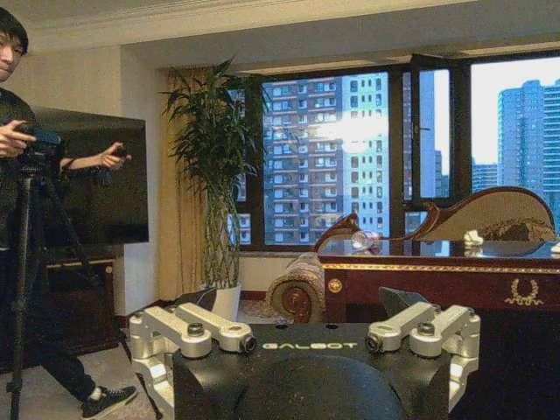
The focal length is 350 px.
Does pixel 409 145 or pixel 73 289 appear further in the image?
pixel 409 145

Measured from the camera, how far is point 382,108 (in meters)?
2.79

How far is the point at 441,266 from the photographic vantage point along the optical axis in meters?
0.97

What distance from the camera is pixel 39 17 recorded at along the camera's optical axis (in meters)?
2.01

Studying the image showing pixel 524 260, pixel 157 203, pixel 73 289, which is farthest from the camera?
pixel 157 203

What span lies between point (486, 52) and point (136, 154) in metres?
2.69

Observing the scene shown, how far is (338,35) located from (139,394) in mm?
2320

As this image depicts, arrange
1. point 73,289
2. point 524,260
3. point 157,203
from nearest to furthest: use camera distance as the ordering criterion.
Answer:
point 524,260
point 73,289
point 157,203

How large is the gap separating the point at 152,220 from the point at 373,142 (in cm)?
183.0

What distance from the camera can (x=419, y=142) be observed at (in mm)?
2727

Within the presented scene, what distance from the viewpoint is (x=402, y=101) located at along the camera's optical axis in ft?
9.10

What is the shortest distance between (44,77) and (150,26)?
2.436ft

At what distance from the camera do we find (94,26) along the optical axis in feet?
6.60

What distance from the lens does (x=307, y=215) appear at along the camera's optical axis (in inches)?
114.35

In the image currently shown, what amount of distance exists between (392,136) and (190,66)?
166.5 centimetres

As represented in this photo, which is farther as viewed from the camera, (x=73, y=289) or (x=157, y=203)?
(x=157, y=203)

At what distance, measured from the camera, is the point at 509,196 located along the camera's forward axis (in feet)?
6.97

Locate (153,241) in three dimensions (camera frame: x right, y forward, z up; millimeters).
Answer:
(-946, 2570, -212)

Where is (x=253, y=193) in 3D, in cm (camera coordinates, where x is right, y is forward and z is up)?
(-23.2, 293.3, 16.6)

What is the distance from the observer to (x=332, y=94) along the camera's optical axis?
282.8cm

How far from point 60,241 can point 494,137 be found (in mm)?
3055

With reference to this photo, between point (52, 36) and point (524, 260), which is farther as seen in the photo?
point (52, 36)

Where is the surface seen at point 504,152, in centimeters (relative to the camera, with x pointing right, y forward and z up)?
(175.3, 268.5, 47.5)
